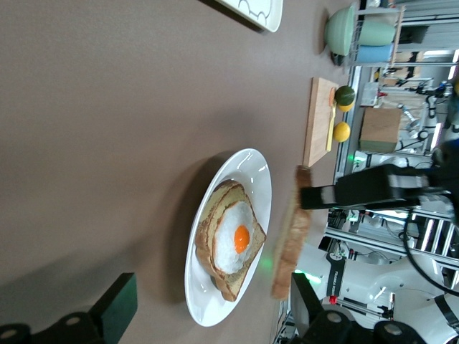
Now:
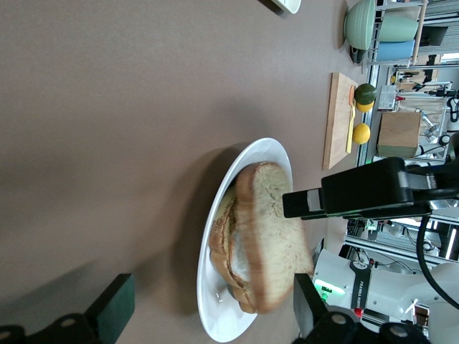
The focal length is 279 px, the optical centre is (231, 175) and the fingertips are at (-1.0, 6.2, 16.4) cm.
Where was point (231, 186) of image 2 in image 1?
[215, 192]
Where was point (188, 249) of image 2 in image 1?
[177, 247]
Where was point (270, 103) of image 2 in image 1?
[252, 113]
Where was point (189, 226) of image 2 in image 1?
[178, 227]
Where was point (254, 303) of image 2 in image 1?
[234, 292]
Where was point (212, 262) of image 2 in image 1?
[197, 258]
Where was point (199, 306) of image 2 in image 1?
[186, 296]
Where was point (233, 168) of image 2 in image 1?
[218, 175]
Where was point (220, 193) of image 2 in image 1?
[206, 198]
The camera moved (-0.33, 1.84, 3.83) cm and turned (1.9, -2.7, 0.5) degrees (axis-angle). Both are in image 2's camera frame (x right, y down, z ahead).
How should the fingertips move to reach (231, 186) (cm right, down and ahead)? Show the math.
In image 1: (215, 192)
Lens distortion: small
With the camera's turn undone = (215, 192) rotated by (-1.9, 2.7, -0.5) degrees = (228, 201)
Disparity in y = 201 - 186 = 15 px
Pixels from centre = 201 - 175 = 26 px
Depth = (focal length · move down - pixels from centre · move ahead) / disparity = (279 · 1.84 - 26 · 3.83) / 15 = (513.36 - 99.58) / 15 = 413.78 / 15 = 27.6 cm
Right of the camera = (x - centre x) · depth / focal length = (231 - 231) · 27.6 / 279 = 0.0 cm
Down from the camera = (y - centre y) · depth / focal length = (186 - 175) · 27.6 / 279 = 1.1 cm
Offset = (right, down, depth) - fingertips = (0.0, 1.1, 27.6) - (-1.0, 6.2, 16.4) = (1.0, -5.1, 11.2) cm
Between the fingers? no
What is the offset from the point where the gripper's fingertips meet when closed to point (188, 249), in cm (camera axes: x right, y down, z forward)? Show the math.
In image 1: (177, 247)
Lens distortion: small
With the camera's turn undone = (177, 247) rotated by (-1.9, 2.7, -0.5) degrees = (191, 257)
Disparity in y = 257 - 249 = 8 px, too small to triangulate
Depth ≈ 25.7 cm
Right of the camera = (x - centre x) · depth / focal length = (188 - 231) · 25.7 / 279 = -4.0 cm
Down from the camera = (y - centre y) · depth / focal length = (249 - 175) · 25.7 / 279 = 6.8 cm
Offset = (right, down, depth) - fingertips = (-4.0, 6.8, 25.7) - (-1.0, 6.2, 16.4) = (-3.0, 0.6, 9.3) cm
Between the fingers? no
